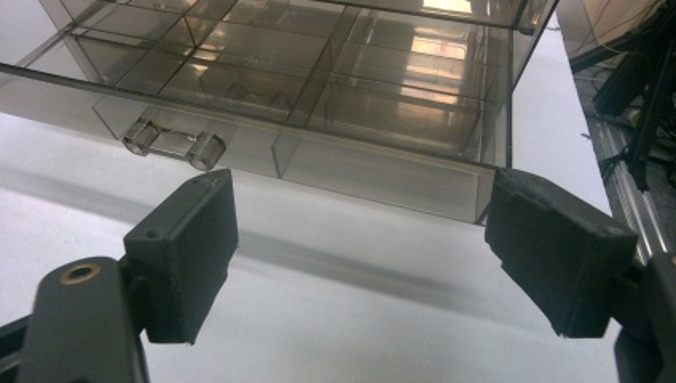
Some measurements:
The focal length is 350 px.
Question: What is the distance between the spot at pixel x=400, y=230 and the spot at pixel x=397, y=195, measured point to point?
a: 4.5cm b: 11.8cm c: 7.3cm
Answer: a

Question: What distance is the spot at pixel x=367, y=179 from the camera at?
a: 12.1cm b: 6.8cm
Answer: a

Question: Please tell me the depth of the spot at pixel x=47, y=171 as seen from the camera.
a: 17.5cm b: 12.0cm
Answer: a

